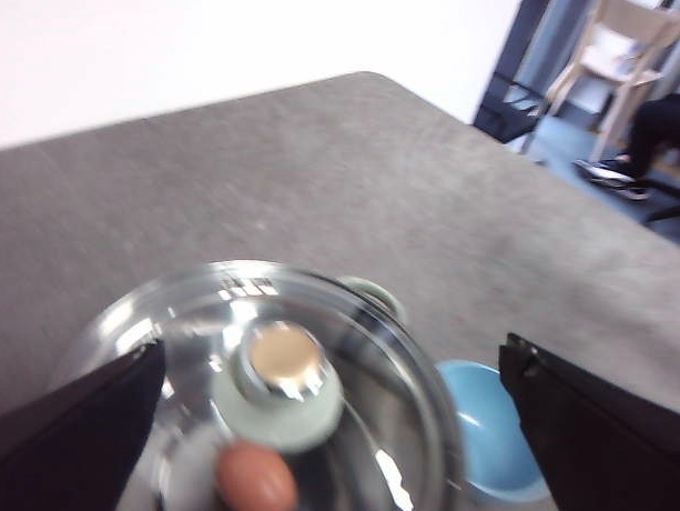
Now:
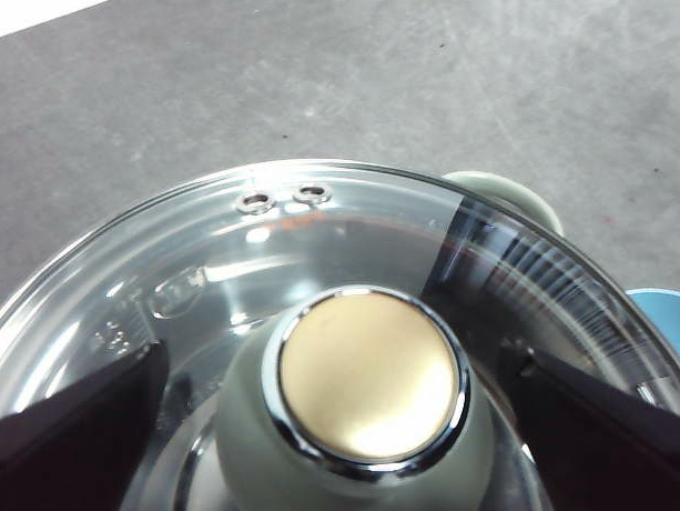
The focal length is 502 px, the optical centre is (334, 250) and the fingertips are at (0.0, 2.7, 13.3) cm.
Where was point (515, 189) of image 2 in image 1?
[379, 289]
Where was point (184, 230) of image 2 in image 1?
[187, 298]
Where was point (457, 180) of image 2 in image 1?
[344, 281]
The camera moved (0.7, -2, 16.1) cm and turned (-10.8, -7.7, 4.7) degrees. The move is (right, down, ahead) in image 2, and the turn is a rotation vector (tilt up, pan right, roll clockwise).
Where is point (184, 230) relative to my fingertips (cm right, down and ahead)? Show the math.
Match in image 1: (187, 298)
Lens distortion: small
Corrected for the turn = (187, 298) rotated by (10.8, 7.7, -4.7) degrees = (259, 212)
Shift in x = 259 − 184 = 75 px
Pixels from centre = 259 − 334 = -75 px
Depth = (focal length × move right − pixels from centre × move ahead) ÷ shift = (502 × 0.7 − (-75) × 16.1) ÷ 75 = (351.4 − (-1207.5)) ÷ 75 = 1558.9 ÷ 75 = 20.8 cm
Right of the camera = (x − centre x) × depth ÷ focal length = (184 − 334) × 20.8 ÷ 502 = -6.2 cm
Down from the camera = (y − centre y) × depth ÷ focal length = (230 − 250) × 20.8 ÷ 502 = -0.8 cm
From the fingertips = (right, down, depth) − fingertips = (-6.2, -0.8, 20.8) − (0.0, 2.7, 13.3) = (-6.2, -3.5, 7.5) cm
Would closing now pinch that exact spot? no
